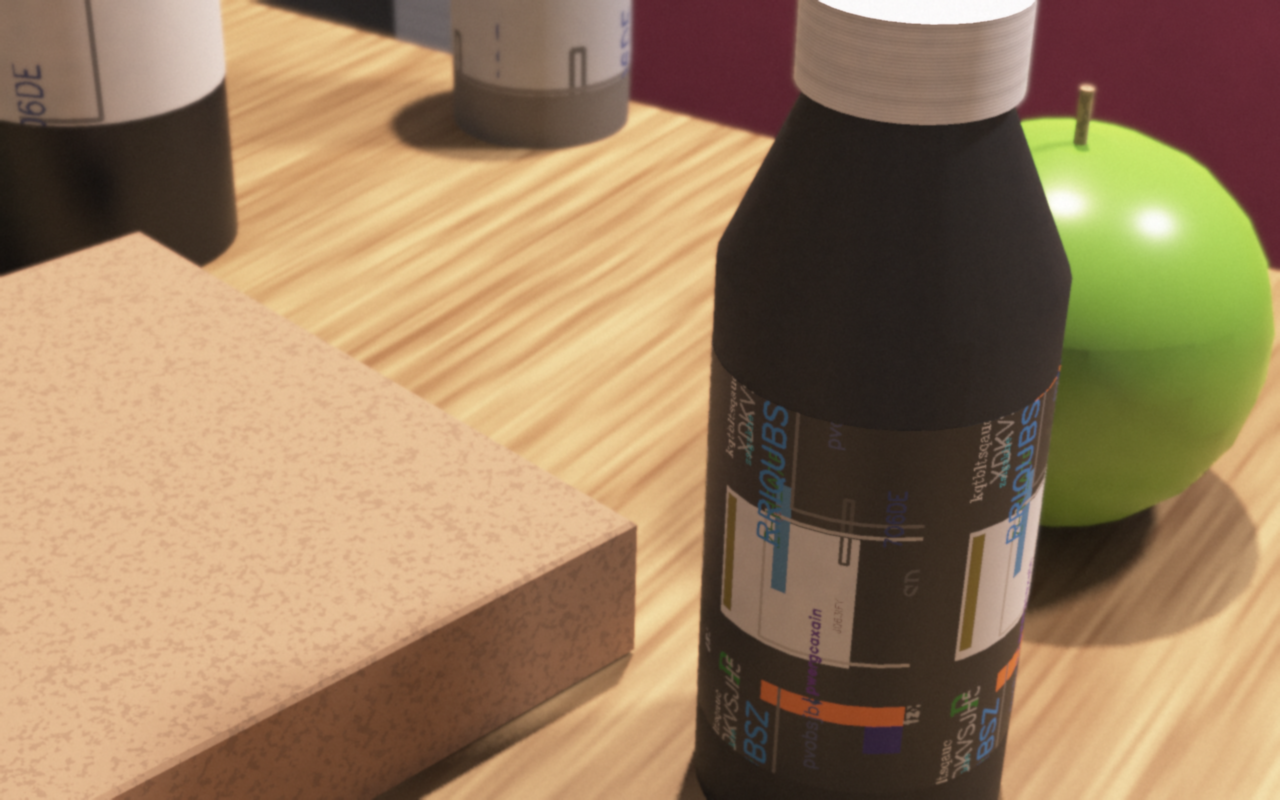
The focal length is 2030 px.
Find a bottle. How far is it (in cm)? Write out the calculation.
Location: (879, 415)
Edge pixels: (709, 393), (1054, 407)
Span in pixels = sqrt((1054 - 709)^2 + (407 - 393)^2) = 345 px
Physical span ≈ 4.7 cm
Depth = focal length * physical span / span in pixels = 2030 * 4.7 / 345 = 27.7 cm
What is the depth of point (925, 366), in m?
0.257
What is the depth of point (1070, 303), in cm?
33.7
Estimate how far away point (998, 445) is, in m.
0.267
